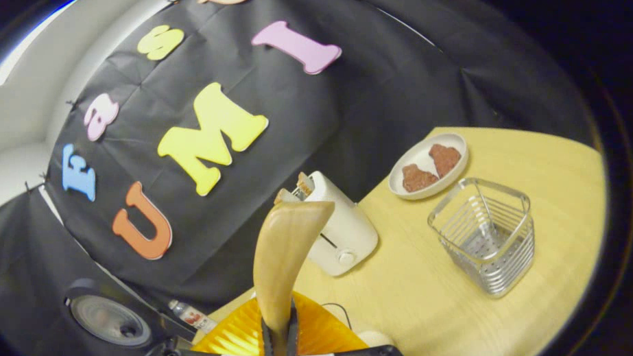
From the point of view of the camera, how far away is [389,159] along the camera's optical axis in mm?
723

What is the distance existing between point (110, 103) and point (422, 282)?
1237 mm

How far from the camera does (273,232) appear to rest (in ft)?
0.291

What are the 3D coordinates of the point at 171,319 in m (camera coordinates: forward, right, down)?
(0.662, -0.653, 0.748)

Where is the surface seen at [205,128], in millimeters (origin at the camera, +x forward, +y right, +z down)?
(677, -370, -206)

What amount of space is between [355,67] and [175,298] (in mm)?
1284

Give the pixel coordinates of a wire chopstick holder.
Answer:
(484, 234)

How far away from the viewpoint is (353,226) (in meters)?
0.375

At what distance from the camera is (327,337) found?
0.243ft

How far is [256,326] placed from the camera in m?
0.079

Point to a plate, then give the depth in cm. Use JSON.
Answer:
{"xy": [428, 165], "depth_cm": 50.6}

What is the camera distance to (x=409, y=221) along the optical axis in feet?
1.323

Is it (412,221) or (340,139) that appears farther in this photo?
(340,139)

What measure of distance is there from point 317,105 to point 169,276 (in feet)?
3.110

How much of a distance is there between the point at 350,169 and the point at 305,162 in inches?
5.75

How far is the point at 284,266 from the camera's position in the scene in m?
0.089

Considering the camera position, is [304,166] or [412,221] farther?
[304,166]

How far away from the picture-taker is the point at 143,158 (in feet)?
2.160

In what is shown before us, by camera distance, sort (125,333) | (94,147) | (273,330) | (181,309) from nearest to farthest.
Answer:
(273,330)
(125,333)
(181,309)
(94,147)
